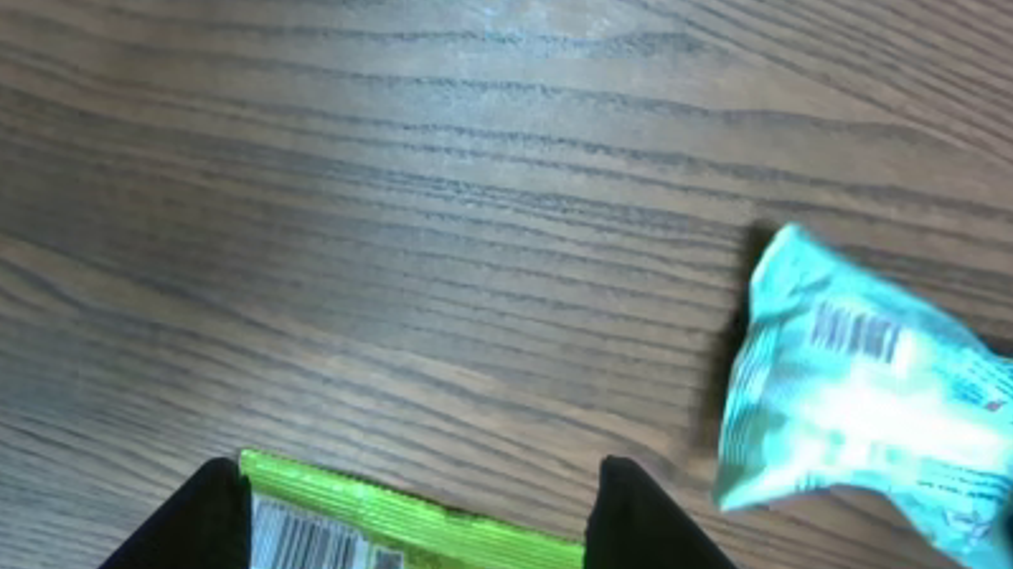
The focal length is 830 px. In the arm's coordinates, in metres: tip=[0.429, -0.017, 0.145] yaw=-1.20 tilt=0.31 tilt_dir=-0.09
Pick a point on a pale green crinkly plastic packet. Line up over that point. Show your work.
Pale green crinkly plastic packet: at (879, 405)
Where the gripper would land: (331, 236)
Offset right in the picture ≈ 0.168 m
Offset up in the picture ≈ -0.053 m
Picture right, in the arm's axes = (cos(yaw), sin(yaw)) = (cos(-1.20), sin(-1.20)) = (0.362, -0.932)
Picture up, in the arm's axes = (-sin(yaw), cos(yaw)) = (0.932, 0.362)
Move = offset right × picture right + offset up × picture up = 0.168 × (0.362, -0.932) + (-0.053) × (0.932, 0.362) = (0.011, -0.176) m
Goal = tip + move = (0.429, -0.017) + (0.011, -0.176) = (0.440, -0.193) m
Length of the move = √(0.011² + (-0.176)²) = 0.176 m
Lined up already (within 0.02 m)? 0.176 ≥ 0.02, so no
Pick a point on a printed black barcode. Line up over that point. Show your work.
Printed black barcode: at (305, 544)
Where the gripper would land: (331, 236)
Offset right in the picture ≈ -0.009 m
Offset up in the picture ≈ -0.089 m
Picture right, in the arm's axes = (cos(yaw), sin(yaw)) = (cos(-1.20), sin(-1.20)) = (0.362, -0.932)
Picture up, in the arm's axes = (-sin(yaw), cos(yaw)) = (0.932, 0.362)
Move = offset right × picture right + offset up × picture up = -0.009 × (0.362, -0.932) + (-0.089) × (0.932, 0.362) = (-0.086, -0.024) m
Goal = tip + move = (0.429, -0.017) + (-0.086, -0.024) = (0.343, -0.041) m
Length of the move = √((-0.086)² + (-0.024)²) = 0.089 m
Lined up already (within 0.02 m)? 0.089 ≥ 0.02, so no
